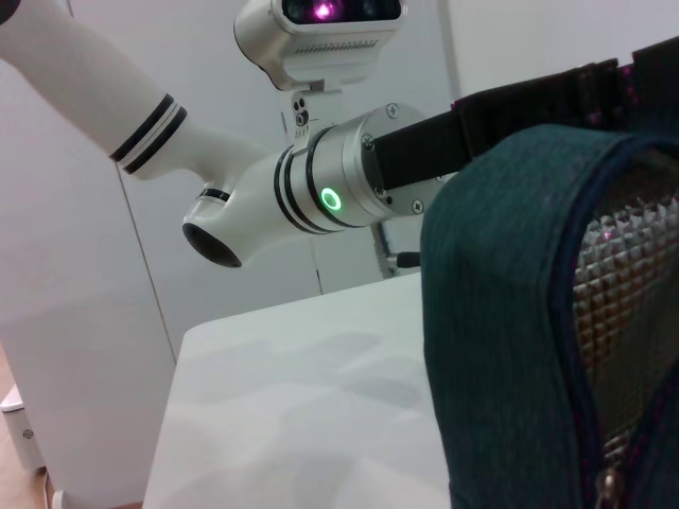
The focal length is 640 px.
From this vantage point, how far off is pixel (124,292) in feet?
Answer:
Estimated at 4.4 feet.
Calculate the distance from pixel (94,405) to pixel (83,376). In feet, please.
Answer:
I'd say 0.2 feet.
camera to pixel (79,433) distance pls
In feet, please.
Answer:
I'd estimate 4.7 feet.
dist pixel (79,433) to pixel (245,178) in feet?
Answer:
About 4.0 feet apart.
How far off is pixel (245,178) from whoever took this picture in feet?
Answer:
About 1.4 feet.
Along the viewing direction, how far away is pixel (94,405) in feet?
Answer:
Its depth is about 4.6 feet.
